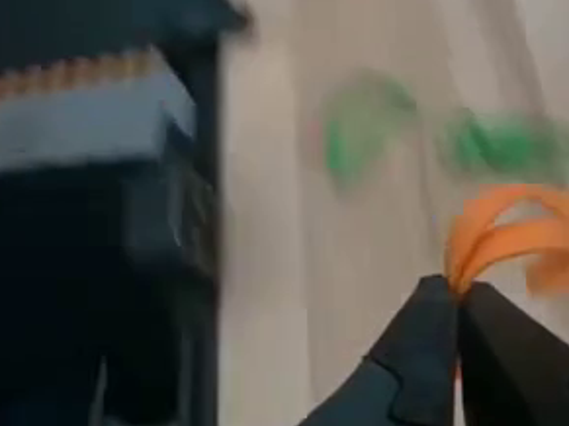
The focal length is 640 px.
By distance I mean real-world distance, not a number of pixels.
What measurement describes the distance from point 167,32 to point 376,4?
136 millimetres

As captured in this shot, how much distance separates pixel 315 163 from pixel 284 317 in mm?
88

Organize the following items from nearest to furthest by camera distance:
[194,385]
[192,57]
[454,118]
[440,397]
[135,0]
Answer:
[440,397] < [194,385] < [454,118] < [192,57] < [135,0]

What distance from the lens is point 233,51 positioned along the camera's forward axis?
1.334 ft

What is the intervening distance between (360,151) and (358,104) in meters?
0.03

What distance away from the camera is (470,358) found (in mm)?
88

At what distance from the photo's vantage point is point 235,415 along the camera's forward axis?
0.30m

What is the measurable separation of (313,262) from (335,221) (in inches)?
0.97

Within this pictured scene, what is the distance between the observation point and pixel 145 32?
1.446 feet

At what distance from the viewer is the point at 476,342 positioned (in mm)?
85

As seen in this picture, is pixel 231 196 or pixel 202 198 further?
pixel 231 196

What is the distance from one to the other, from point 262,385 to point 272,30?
22.1 cm

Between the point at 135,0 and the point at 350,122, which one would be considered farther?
the point at 135,0

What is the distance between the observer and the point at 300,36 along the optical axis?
0.40 meters

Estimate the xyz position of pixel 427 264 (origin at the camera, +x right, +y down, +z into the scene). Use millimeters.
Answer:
(71, 26, 306)

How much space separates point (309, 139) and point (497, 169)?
10.7 centimetres

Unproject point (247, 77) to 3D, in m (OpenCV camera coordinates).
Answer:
(-0.021, -0.083, 0.393)

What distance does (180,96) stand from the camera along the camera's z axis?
1.312ft

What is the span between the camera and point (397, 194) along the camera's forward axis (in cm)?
32.8

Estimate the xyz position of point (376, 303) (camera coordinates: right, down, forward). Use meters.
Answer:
(0.045, 0.044, 0.305)

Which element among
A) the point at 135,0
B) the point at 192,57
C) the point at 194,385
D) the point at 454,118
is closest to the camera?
the point at 194,385

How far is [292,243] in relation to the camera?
0.33 metres

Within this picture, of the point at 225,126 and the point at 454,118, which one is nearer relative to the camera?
the point at 454,118
